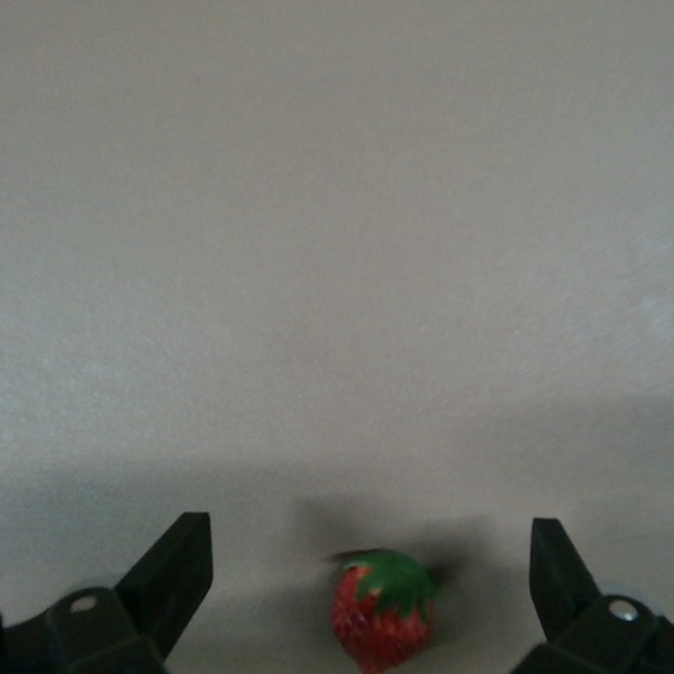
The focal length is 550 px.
How far is the red strawberry from the end of the gripper fingers? Answer: 2 centimeters
